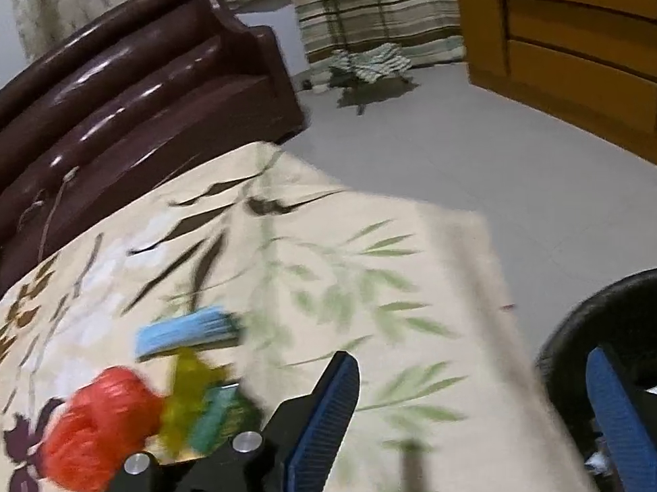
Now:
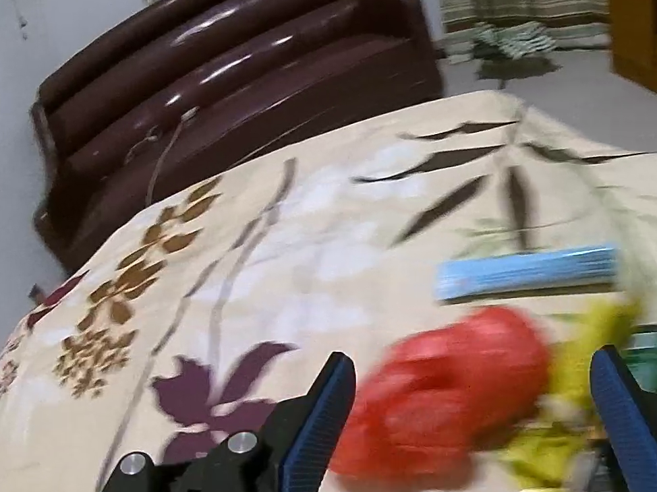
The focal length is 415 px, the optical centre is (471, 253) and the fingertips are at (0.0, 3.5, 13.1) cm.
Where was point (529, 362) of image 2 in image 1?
[131, 410]
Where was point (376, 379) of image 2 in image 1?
[59, 422]
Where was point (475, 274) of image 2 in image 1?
[147, 338]
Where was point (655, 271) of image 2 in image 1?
[274, 323]
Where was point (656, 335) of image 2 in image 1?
[232, 388]
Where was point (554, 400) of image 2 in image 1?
[155, 440]
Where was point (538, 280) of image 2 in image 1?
[180, 340]
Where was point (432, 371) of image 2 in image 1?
[82, 416]
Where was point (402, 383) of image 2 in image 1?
[67, 425]
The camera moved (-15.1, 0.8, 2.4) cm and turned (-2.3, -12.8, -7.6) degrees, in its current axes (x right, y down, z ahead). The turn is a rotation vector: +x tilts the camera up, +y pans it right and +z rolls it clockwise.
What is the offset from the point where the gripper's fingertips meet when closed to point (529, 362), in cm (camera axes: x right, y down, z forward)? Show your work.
In image 1: (131, 410)
Lens distortion: too large to triangulate
Depth by eye ≈ 13.8 cm
Right of the camera = (x - centre x) · depth / focal length = (529 - 471) · 13.8 / 415 = 1.9 cm
Down from the camera = (y - centre y) · depth / focal length = (362 - 253) · 13.8 / 415 = 3.6 cm
Offset = (right, down, depth) - fingertips = (1.9, 3.6, 13.8) - (0.0, 3.5, 13.1) = (1.9, 0.1, 0.7) cm
Between the fingers? maybe
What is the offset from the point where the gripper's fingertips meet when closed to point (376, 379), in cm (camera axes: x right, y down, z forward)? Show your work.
In image 1: (59, 422)
Lens distortion: too large to triangulate
Depth by eye ≈ 13.8 cm
Right of the camera ≈ -3.3 cm
Down from the camera ≈ 4.4 cm
Offset = (right, down, depth) - fingertips = (-3.3, 4.4, 13.8) - (0.0, 3.5, 13.1) = (-3.3, 0.9, 0.7) cm
Between the fingers? maybe
